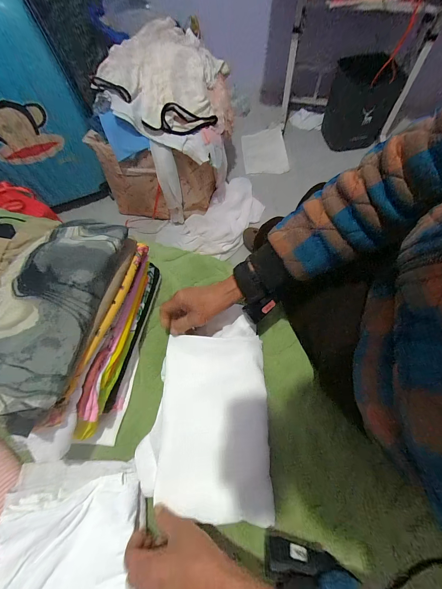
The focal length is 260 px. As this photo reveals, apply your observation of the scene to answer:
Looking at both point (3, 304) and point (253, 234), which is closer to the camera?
point (3, 304)

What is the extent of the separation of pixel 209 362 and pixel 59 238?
0.28 meters

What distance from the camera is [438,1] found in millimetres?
744

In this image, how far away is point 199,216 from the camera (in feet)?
3.52

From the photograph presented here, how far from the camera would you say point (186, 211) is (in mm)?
1036

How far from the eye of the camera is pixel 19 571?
30.3 cm

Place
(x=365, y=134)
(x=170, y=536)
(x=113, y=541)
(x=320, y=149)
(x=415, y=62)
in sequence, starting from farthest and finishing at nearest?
(x=320, y=149)
(x=365, y=134)
(x=415, y=62)
(x=113, y=541)
(x=170, y=536)

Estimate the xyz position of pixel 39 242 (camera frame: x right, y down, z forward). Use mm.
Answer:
(-244, -70, 344)

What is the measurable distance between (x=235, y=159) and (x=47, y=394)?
49.57 inches

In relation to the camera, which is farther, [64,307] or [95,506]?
[95,506]

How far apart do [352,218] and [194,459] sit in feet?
1.22

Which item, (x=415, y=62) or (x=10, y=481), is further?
(x=415, y=62)

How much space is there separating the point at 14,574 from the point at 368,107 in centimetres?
161.6

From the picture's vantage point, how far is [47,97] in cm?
76.8

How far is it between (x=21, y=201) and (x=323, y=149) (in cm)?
132.7

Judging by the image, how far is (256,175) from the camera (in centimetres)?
118.4

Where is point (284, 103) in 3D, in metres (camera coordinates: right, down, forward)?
(0.308, -0.921, 1.237)

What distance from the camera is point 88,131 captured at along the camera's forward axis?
848 mm

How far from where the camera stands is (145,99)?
0.75 meters

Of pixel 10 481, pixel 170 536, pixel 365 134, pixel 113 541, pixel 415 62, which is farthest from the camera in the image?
pixel 365 134

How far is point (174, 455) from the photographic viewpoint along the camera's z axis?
358 millimetres

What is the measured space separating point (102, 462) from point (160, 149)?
81.2 centimetres

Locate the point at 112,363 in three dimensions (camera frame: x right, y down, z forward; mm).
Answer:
(-159, 101, 374)
